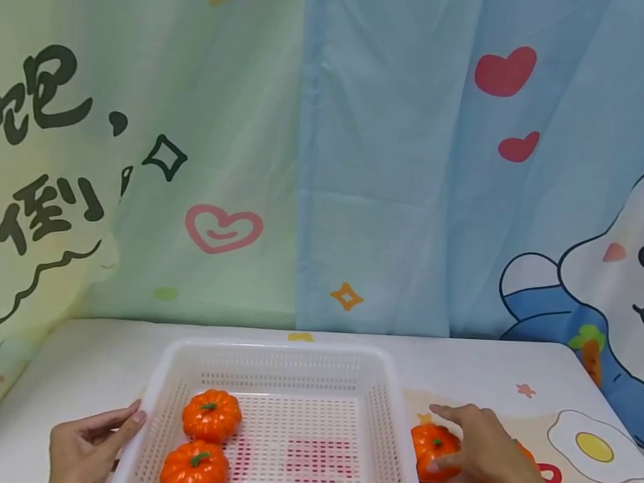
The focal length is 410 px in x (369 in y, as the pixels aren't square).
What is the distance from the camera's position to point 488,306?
2.707 feet

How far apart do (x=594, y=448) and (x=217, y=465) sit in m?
0.577

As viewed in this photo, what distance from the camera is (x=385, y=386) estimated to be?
0.601 m

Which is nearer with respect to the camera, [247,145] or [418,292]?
[247,145]

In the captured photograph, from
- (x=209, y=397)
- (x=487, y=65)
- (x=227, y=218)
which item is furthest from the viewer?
(x=227, y=218)

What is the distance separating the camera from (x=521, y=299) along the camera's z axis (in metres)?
0.799

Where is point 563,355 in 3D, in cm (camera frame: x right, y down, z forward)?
(48.1, 25.4, 81.3)

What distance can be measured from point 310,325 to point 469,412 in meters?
0.376

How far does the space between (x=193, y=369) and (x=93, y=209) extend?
0.304 meters

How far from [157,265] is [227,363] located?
0.782ft

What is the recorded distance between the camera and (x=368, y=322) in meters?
0.797

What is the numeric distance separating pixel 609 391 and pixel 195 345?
2.360 feet

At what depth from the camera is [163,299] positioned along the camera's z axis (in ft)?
2.557

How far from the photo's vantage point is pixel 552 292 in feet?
2.505

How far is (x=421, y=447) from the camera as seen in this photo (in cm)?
56.8

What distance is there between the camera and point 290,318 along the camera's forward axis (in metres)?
0.805

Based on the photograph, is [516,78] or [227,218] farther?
[227,218]

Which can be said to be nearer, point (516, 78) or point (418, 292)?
point (516, 78)

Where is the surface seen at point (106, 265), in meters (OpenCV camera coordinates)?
(-0.384, 0.049, 0.734)

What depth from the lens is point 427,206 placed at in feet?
1.972

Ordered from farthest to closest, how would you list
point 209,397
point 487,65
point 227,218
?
point 227,218 → point 209,397 → point 487,65

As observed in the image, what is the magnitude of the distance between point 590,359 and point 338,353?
20.11 inches

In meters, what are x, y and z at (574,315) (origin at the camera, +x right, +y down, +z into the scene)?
(0.489, 0.161, 0.794)
